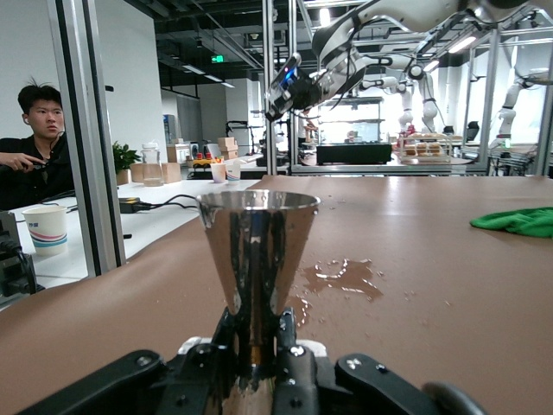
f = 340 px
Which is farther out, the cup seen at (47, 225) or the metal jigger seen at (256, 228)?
The cup.
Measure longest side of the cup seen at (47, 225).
About 3.6 inches.
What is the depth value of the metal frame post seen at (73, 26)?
About 14.4 inches.
